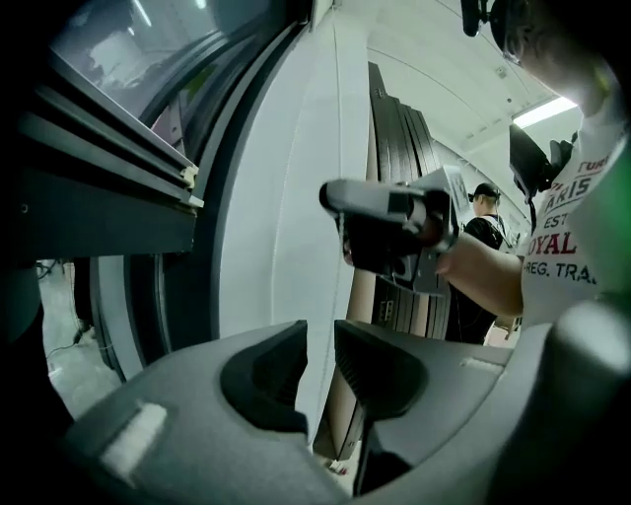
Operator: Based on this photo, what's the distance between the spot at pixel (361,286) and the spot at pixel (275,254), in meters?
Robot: 0.204 meters
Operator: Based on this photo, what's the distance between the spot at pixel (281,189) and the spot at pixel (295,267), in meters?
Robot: 0.141 meters
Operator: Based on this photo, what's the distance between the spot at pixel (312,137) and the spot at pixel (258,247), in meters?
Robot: 0.236 meters
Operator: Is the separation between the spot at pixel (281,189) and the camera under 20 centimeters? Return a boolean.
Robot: false
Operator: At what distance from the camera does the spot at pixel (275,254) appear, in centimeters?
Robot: 25.3 centimeters
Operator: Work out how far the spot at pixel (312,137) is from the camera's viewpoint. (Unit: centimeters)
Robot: 25.3 centimeters
